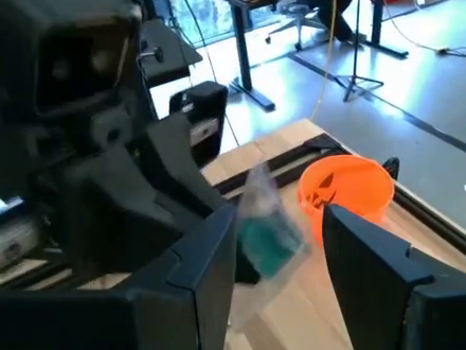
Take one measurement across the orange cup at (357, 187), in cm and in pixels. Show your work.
Real size ≈ 15.0 cm
Opposite edges: (303, 209), (389, 176)
Size in pixels = √((389 − 303)² + (209 − 176)²) = 92 px
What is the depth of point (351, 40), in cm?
333.4
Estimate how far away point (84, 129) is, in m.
0.151
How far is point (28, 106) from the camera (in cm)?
13.8
